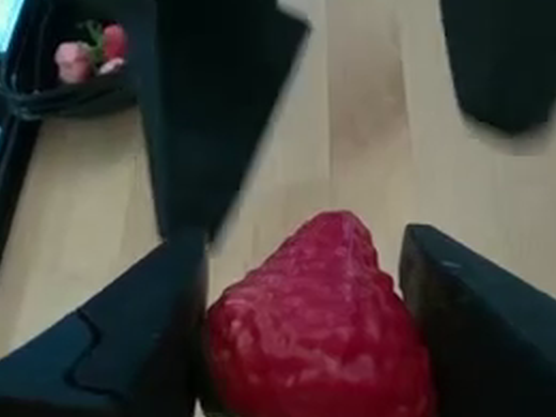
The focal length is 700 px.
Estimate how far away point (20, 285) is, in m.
0.447
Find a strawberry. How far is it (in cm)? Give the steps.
Position in the image: (319, 341)
Edge pixels: (220, 412), (412, 316)
Apparent size = √((412 − 220)² + (412 − 316)²) = 215 px
Physical size ≈ 2.6 cm
Depth = focal length × physical size / apparent size = 700 × 2.6 / 215 = 8.5 cm
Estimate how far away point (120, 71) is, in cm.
46.4
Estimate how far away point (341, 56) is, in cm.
43.4
